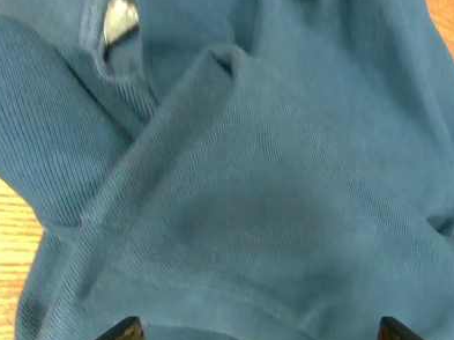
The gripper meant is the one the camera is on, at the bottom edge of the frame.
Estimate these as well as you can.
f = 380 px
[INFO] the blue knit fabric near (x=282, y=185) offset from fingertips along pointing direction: 3 inches
